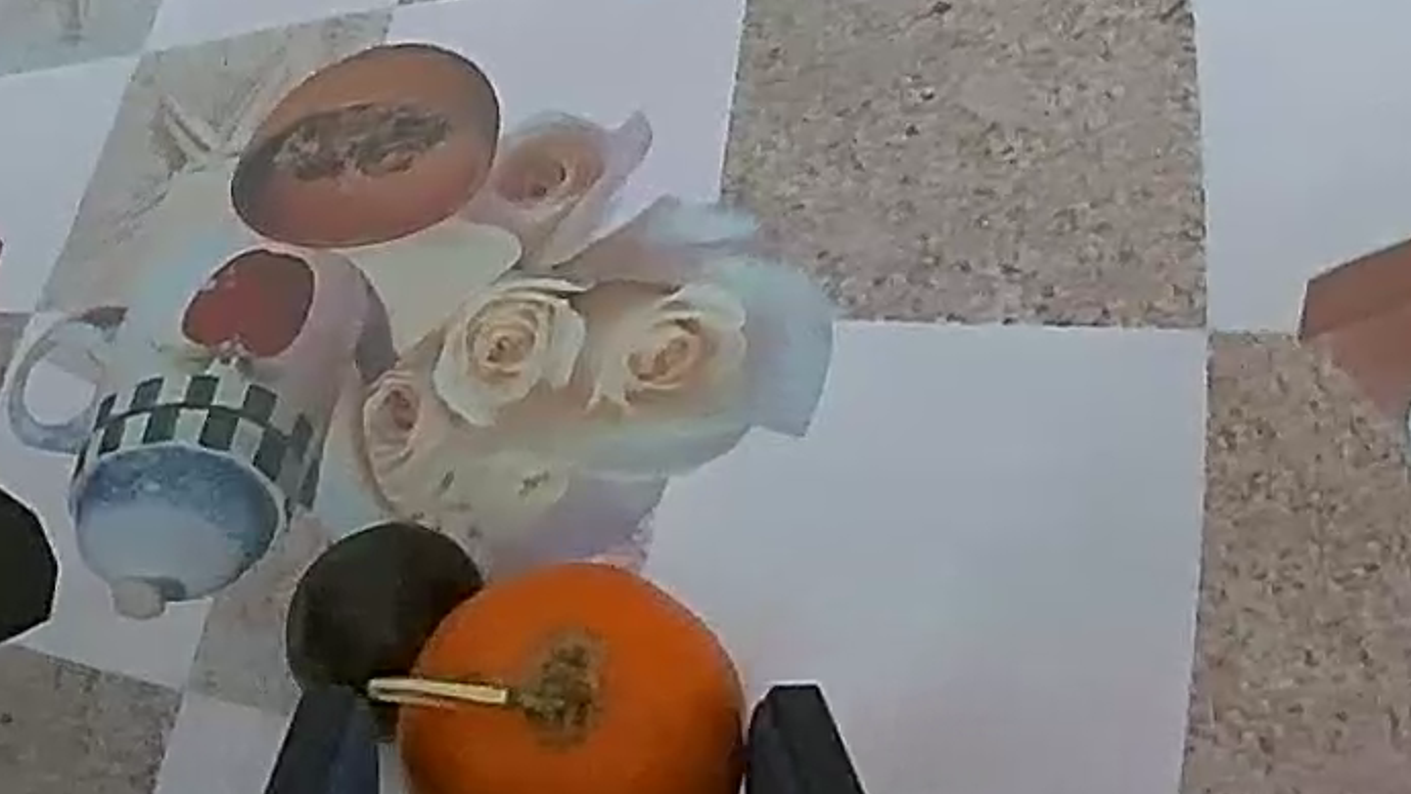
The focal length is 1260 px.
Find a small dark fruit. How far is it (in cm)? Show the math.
Pixel: (377, 596)
Edges: (301, 687), (433, 530)
Apparent size = sqrt((433 - 301)^2 + (687 - 530)^2) = 205 px
True size: about 2.5 cm
Depth = focal length * true size / apparent size = 1260 * 2.5 / 205 = 15.4 cm
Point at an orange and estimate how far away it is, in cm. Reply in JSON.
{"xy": [571, 760], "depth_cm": 11.4}
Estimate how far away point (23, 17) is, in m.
0.27
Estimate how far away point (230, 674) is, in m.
0.17
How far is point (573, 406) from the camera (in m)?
0.17
